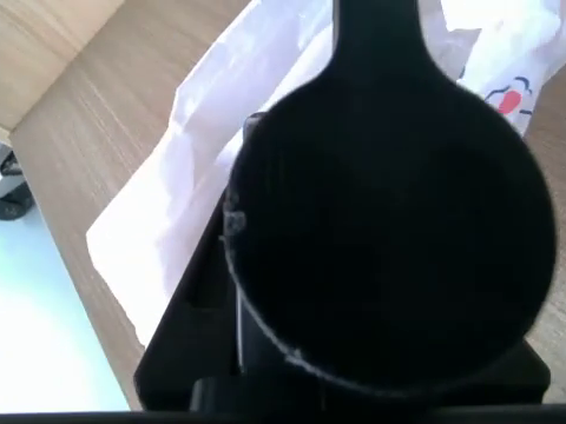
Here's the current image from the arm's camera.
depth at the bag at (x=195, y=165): 292 mm.
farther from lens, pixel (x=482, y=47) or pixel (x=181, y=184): Pixel (x=181, y=184).
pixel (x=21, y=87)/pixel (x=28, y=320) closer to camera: Pixel (x=21, y=87).
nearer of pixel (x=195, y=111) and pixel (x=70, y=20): Pixel (x=195, y=111).
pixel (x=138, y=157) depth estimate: 357 mm.
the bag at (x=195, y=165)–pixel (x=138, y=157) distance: 95 mm.
